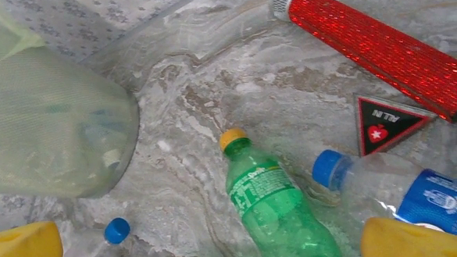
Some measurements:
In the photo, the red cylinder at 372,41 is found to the right of the gripper.
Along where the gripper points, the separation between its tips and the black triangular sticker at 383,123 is 16.3 cm.
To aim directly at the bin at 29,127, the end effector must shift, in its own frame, down.
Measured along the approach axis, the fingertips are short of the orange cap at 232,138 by 20.7 cm.
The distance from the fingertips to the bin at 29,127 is 36.5 cm.
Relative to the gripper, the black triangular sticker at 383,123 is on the right.
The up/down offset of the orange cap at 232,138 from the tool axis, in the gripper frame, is 8.0 cm down.
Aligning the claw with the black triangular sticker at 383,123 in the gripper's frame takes 14.9 cm right and 4.1 cm down.
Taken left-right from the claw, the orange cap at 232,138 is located 2.4 cm right.
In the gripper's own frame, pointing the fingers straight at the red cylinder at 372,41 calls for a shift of 13.7 cm right and 2.3 cm up.
